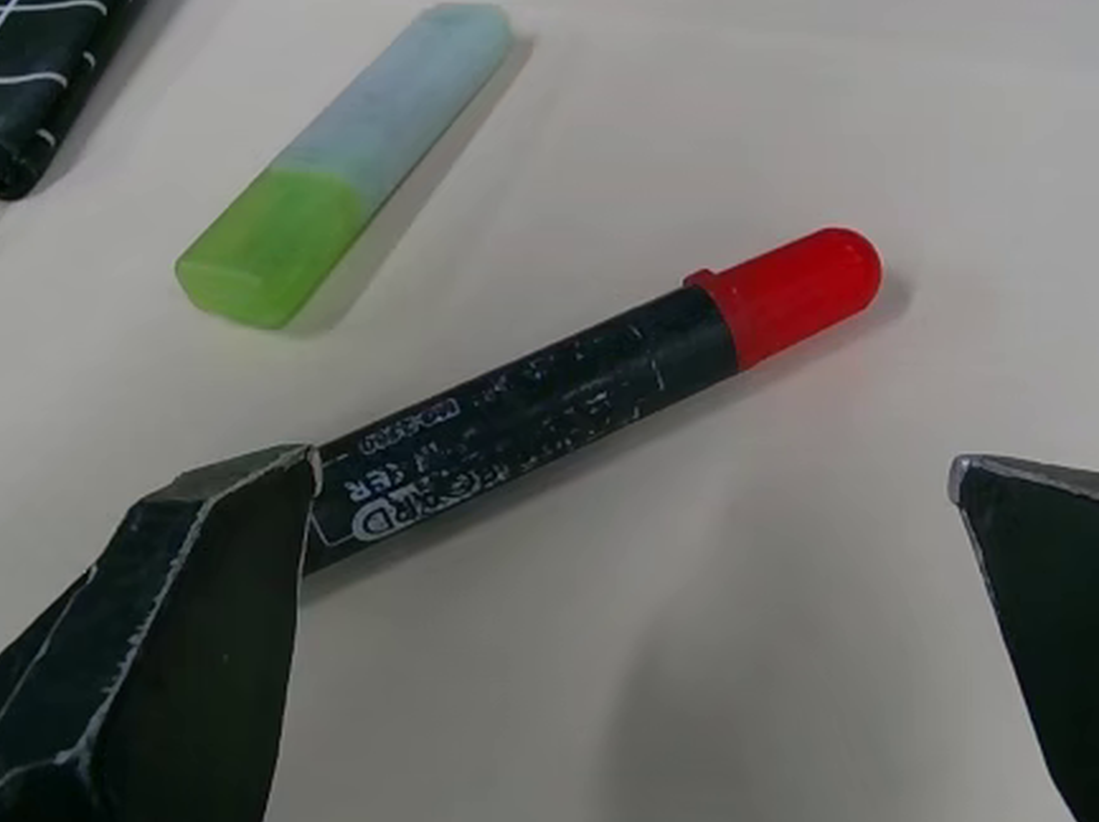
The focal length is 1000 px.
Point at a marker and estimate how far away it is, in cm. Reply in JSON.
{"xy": [590, 391], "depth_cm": 17.6}
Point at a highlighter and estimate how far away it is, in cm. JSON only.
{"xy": [338, 168], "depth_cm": 23.1}
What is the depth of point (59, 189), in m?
0.268
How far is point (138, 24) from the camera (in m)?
0.318
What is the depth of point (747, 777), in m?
0.137
